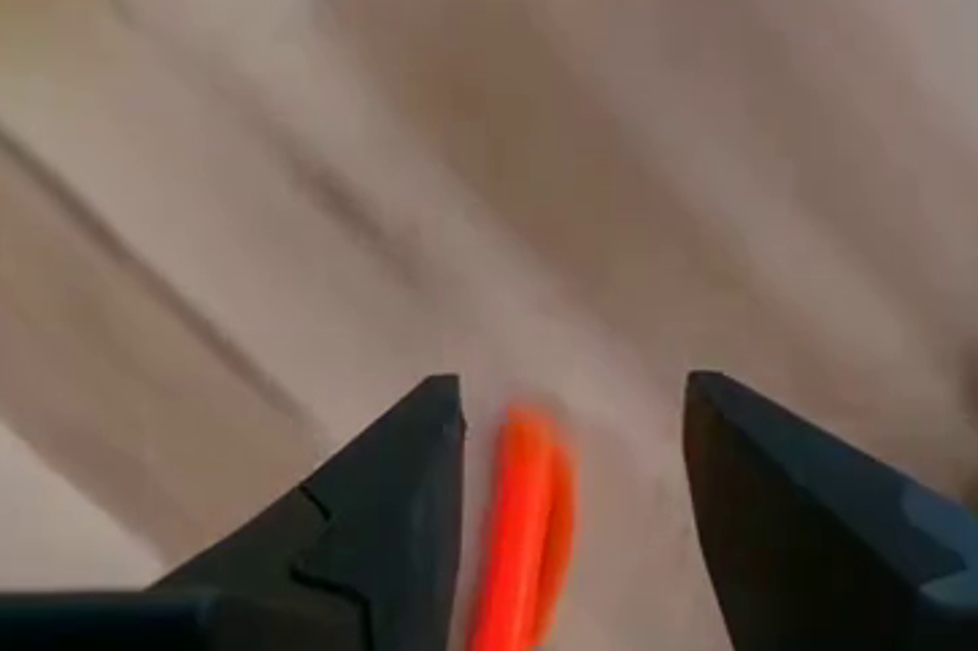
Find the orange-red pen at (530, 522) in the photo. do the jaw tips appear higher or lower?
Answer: higher
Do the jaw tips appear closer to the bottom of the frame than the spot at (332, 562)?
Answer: no
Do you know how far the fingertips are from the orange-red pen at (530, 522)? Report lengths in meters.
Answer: 0.087
